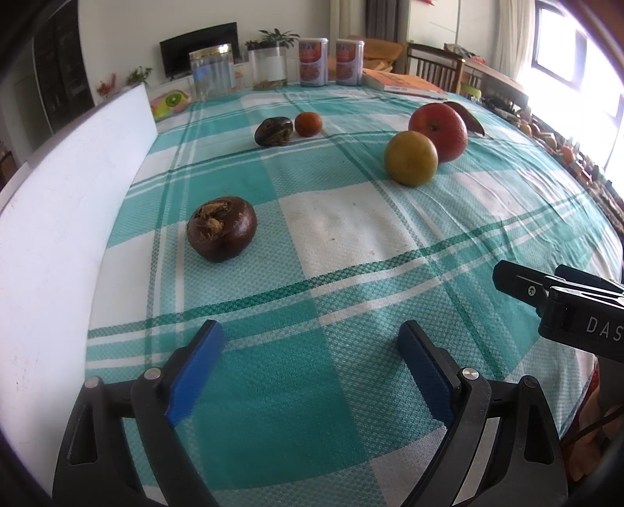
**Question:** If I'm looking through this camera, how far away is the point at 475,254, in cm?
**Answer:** 14.1 centimetres

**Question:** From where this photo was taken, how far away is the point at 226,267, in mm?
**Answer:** 139 millimetres

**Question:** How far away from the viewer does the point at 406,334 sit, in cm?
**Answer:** 9.9 centimetres

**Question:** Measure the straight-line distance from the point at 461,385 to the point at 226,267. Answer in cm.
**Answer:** 13.4 centimetres

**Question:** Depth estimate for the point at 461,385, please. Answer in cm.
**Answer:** 6.1 centimetres

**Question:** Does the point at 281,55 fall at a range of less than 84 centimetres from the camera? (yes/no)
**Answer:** yes

